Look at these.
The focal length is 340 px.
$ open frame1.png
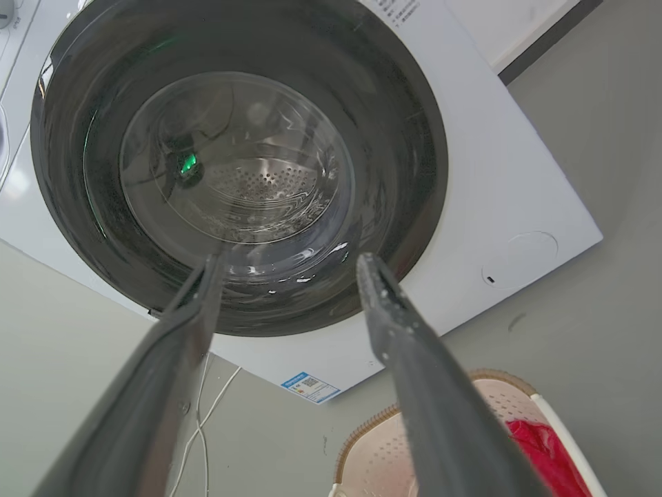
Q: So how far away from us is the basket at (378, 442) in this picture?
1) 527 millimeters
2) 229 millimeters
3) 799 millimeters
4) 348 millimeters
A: 1
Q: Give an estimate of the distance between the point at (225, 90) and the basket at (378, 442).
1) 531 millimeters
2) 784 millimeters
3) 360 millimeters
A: 1
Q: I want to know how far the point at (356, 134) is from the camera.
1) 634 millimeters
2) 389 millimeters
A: 2
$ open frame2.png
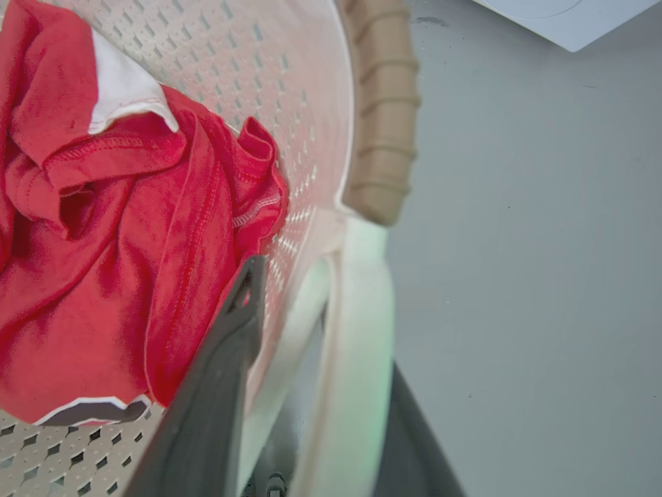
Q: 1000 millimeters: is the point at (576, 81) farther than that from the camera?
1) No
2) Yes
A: 1
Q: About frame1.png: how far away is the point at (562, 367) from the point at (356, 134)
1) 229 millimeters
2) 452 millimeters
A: 2
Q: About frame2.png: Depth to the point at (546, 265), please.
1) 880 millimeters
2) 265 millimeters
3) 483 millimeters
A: 3
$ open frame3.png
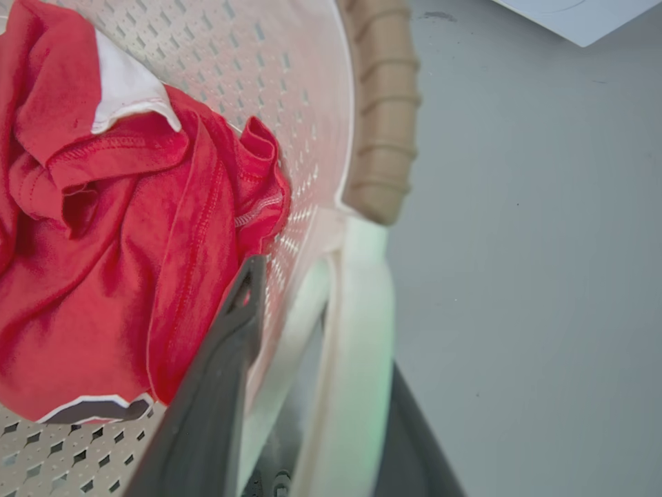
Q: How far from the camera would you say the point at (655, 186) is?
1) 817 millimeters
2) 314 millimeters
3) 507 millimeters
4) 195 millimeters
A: 3
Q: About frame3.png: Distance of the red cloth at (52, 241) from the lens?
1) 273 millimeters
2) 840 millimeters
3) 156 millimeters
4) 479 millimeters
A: 3
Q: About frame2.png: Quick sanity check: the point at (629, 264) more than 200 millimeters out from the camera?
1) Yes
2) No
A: 1
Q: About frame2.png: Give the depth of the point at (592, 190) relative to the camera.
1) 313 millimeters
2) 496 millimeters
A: 2
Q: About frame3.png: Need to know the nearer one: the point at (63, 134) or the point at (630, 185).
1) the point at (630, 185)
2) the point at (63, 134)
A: 2
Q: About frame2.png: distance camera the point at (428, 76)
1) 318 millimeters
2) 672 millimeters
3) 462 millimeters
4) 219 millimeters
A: 3
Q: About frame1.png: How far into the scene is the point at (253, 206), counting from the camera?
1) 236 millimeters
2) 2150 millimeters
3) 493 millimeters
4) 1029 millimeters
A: 3
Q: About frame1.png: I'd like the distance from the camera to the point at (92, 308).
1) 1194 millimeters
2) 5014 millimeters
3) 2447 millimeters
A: 1
